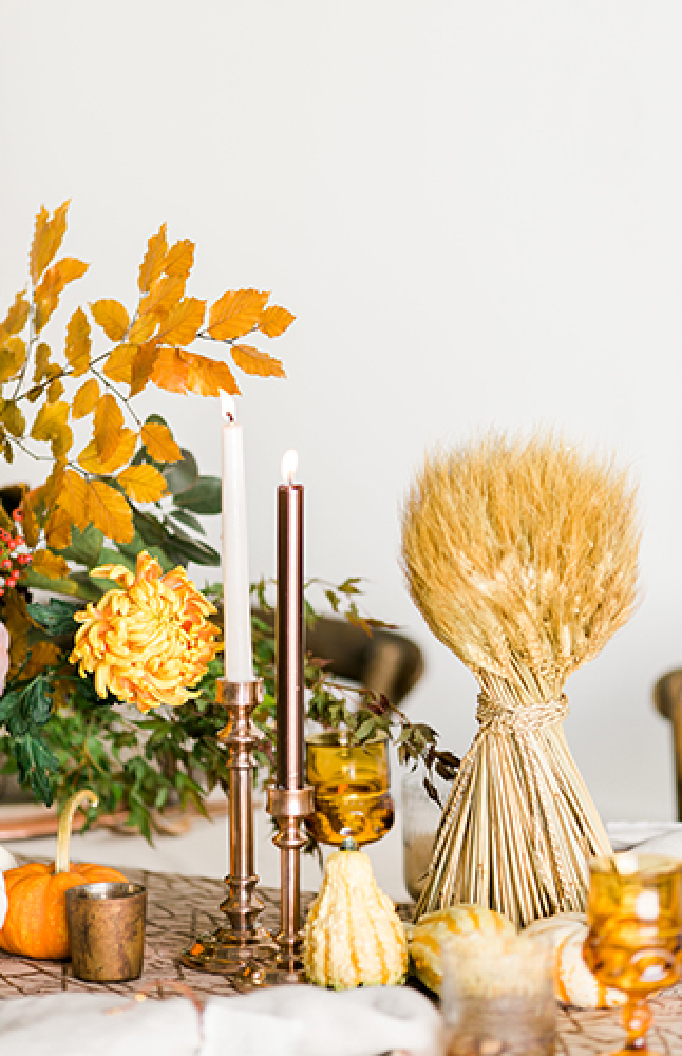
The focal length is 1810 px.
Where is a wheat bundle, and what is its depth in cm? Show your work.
Pixel: (522, 643)
Edge pixels: (518, 921), (522, 440)
Apparent size = √((522 − 518)² + (921 − 440)²) = 481 px
True size ≈ 33.6 cm
Distance from the camera = focal length × true size ÷ apparent size = 1810 × 33.6 ÷ 481 = 126.4 cm
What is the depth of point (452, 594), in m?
1.245
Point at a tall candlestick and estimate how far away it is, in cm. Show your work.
Pixel: (288, 626)
Edge pixels: (288, 453), (288, 786)
Apparent size = 786 − 453 = 333 px
True size ≈ 23.3 cm
Distance from the camera = focal length × true size ÷ apparent size = 1810 × 23.3 ÷ 333 = 126.6 cm
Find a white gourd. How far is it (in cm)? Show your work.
Pixel: (353, 928)
Edge pixels: (343, 850), (360, 985)
Apparent size = √((360 − 343)² + (985 − 850)²) = 136 px
True size ≈ 9.1 cm
Distance from the camera = focal length × true size ÷ apparent size = 1810 × 9.1 ÷ 136 = 121.1 cm
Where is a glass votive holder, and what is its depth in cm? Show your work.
Pixel: (419, 826)
Edge pixels: (414, 900), (421, 774)
Apparent size = √((421 − 414)² + (900 − 774)²) = 126 px
True size ≈ 10.2 cm
Distance from the camera = focal length × true size ÷ apparent size = 1810 × 10.2 ÷ 126 = 146.5 cm
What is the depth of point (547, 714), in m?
1.280
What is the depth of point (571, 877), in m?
1.266
